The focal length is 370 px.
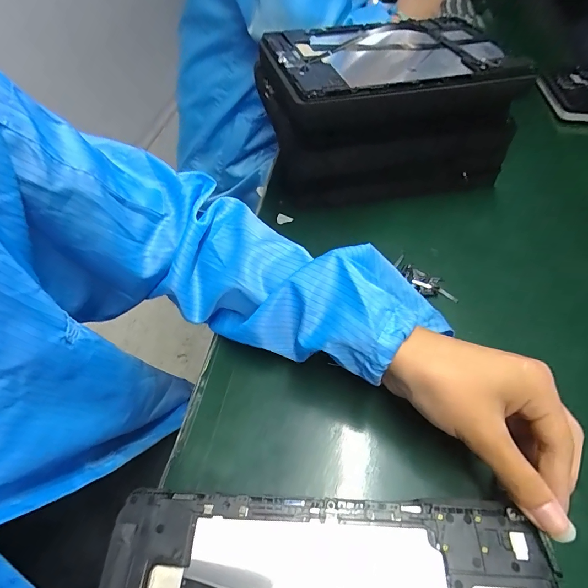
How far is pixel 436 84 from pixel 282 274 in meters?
0.239

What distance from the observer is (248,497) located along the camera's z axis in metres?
0.221

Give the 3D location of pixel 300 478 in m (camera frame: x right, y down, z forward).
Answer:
(0.004, 0.123, 0.248)

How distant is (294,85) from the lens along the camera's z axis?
12.97 inches

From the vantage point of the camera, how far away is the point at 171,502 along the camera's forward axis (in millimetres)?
218

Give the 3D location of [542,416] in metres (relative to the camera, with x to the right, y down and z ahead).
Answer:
(0.143, 0.071, 0.214)

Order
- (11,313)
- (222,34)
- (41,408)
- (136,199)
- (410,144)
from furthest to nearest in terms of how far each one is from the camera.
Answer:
(222,34), (410,144), (136,199), (41,408), (11,313)

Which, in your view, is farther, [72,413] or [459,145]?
[459,145]

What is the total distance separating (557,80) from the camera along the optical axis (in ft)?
1.996

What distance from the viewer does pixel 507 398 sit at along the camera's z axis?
21.7 centimetres

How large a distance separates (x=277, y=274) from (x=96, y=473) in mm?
209

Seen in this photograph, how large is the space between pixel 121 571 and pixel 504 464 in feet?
0.718

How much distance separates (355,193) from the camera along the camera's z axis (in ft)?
1.399

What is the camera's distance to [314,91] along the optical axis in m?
0.314

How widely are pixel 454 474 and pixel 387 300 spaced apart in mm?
143

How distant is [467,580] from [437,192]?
37.1 cm

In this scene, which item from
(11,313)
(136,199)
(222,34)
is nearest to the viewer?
(11,313)

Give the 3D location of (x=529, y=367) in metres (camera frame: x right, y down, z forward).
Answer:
(0.139, 0.043, 0.218)

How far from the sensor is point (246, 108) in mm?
688

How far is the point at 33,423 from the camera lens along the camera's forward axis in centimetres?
23.2

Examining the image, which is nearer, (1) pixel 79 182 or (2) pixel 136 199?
(1) pixel 79 182

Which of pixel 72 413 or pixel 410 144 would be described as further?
pixel 410 144

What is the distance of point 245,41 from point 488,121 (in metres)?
0.446
